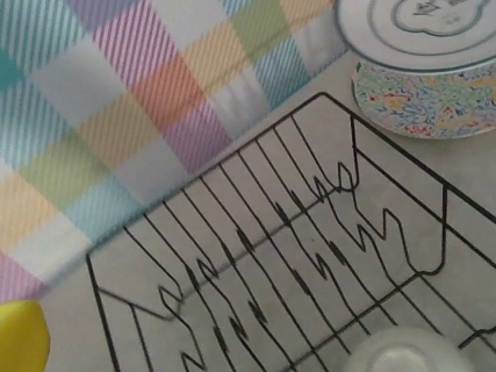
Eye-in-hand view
Input: How far ahead, along the approach direction, is the large round plate at column 433, row 5 from the gripper fingers? [millimetres] Number only.
Output: 377
Input: how much do i slide the jaws over and up or down so they're lined up on the large round plate at column 433, row 5
[millimetres]
Output: right 154 and up 9
